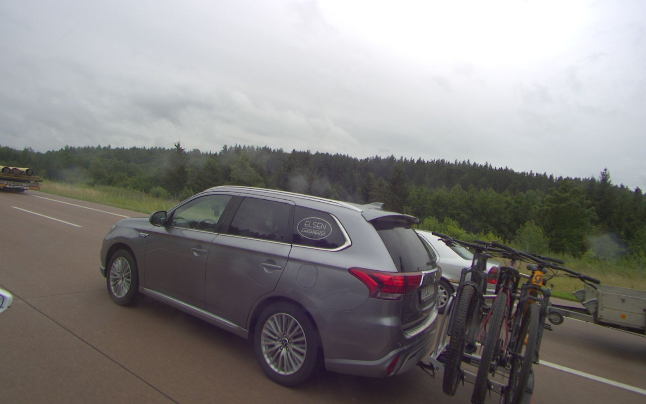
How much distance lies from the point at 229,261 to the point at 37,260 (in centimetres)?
500

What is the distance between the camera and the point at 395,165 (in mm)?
53528

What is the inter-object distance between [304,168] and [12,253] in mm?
55955

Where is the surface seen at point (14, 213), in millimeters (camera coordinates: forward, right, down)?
(12134, -11339, 89)

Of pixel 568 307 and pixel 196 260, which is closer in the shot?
pixel 196 260

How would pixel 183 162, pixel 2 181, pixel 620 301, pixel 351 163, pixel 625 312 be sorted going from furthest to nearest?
1. pixel 183 162
2. pixel 351 163
3. pixel 2 181
4. pixel 625 312
5. pixel 620 301

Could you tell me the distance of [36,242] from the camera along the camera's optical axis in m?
7.49

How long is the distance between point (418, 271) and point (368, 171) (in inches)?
2875

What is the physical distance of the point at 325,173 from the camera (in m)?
60.4

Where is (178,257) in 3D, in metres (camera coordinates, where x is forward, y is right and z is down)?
(3.67, -1.61, 0.50)

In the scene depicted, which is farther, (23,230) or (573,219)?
(573,219)

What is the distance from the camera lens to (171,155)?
71.9 metres

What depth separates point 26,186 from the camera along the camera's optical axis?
2207cm

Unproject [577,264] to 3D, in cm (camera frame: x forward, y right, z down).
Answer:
(2288, 1742, 353)

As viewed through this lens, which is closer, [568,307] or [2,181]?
[568,307]

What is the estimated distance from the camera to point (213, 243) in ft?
11.4

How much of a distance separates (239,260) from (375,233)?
134 cm

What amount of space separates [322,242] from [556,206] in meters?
40.2

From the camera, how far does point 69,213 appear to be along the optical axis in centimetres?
1478

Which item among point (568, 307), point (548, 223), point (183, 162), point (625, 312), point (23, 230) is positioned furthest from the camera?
point (183, 162)

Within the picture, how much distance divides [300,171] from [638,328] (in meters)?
58.4

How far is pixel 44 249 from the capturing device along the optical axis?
6.85 metres

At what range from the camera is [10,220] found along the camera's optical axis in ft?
33.6
